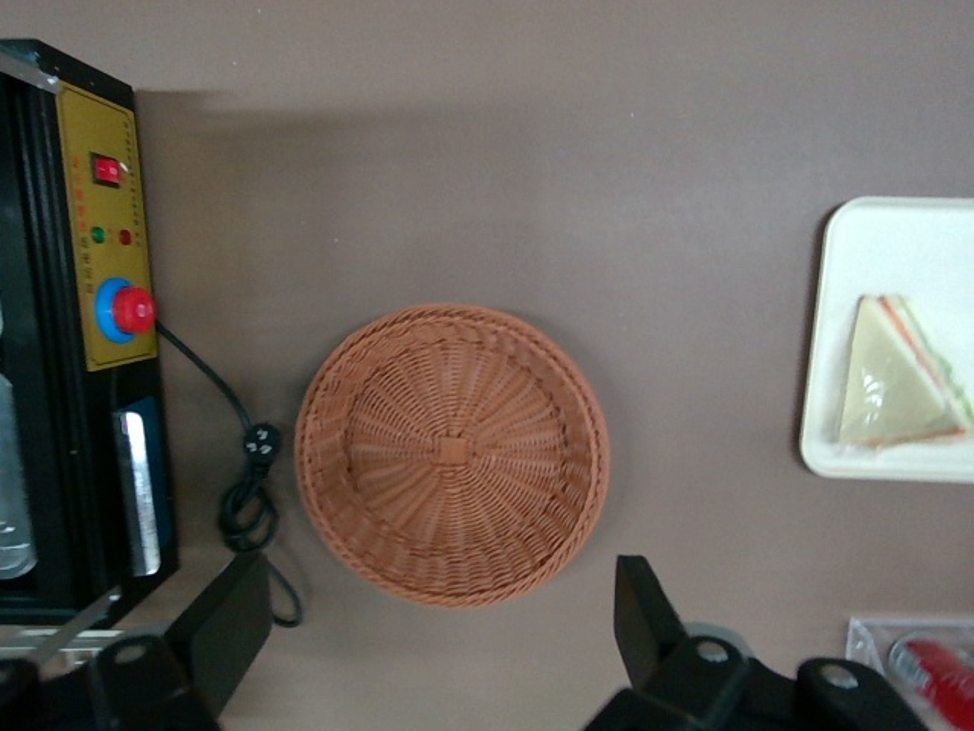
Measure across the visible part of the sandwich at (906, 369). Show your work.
Actual size: about 14.0 cm
Edges: (906, 300), (906, 443)
Size in the image = 443 - 300 = 143 px
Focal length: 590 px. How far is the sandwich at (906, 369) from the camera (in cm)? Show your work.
Depth = focal length * actual size / size in the image = 590 * 14.0 / 143 = 57.8 cm
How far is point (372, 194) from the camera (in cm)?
56.5
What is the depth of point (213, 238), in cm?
57.8
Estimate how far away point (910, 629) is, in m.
0.610
